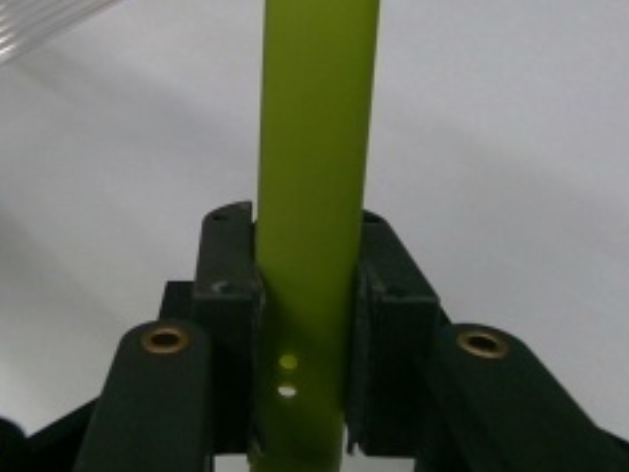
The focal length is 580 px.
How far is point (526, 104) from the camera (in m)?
0.253
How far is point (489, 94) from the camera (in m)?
0.260
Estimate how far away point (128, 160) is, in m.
0.243
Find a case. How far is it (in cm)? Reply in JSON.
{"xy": [311, 155], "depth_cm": 7.7}
